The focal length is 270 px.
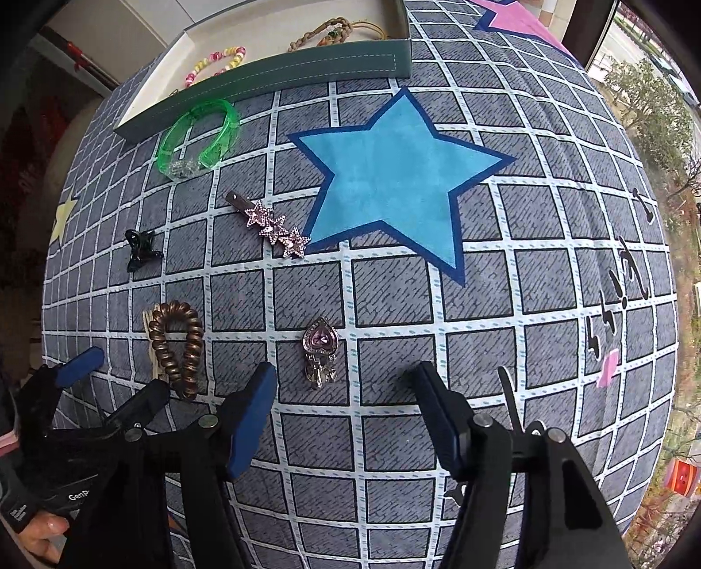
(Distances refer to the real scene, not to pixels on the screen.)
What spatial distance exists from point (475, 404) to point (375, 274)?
0.083 meters

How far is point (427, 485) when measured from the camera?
11.2 cm

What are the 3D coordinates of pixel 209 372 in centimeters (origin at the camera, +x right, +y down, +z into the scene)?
(-8.5, 5.2, 14.1)

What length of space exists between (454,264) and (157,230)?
205 millimetres

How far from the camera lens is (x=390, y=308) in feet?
0.429

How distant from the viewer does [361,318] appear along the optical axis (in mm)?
132

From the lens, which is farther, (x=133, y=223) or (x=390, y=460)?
(x=133, y=223)

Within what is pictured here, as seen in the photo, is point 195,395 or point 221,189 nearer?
point 195,395

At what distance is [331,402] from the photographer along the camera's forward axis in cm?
12.7

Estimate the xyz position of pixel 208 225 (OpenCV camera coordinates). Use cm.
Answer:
(-9.1, -3.9, 15.7)

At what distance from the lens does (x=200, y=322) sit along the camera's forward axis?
144 millimetres

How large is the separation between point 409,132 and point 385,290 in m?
0.097

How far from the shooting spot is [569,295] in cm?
11.4

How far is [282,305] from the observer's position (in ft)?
0.459

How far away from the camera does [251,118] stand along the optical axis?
0.551 ft

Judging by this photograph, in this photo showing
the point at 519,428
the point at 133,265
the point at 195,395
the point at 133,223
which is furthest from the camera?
the point at 133,223

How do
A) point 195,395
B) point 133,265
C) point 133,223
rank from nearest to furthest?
point 195,395, point 133,265, point 133,223

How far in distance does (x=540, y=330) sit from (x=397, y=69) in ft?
0.614

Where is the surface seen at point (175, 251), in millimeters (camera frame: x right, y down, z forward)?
(-120, -24, 159)

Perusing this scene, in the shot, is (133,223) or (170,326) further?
(133,223)

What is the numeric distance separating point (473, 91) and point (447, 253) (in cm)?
12.9

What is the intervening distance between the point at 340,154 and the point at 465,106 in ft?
0.305

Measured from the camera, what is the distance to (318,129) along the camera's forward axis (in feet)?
0.507
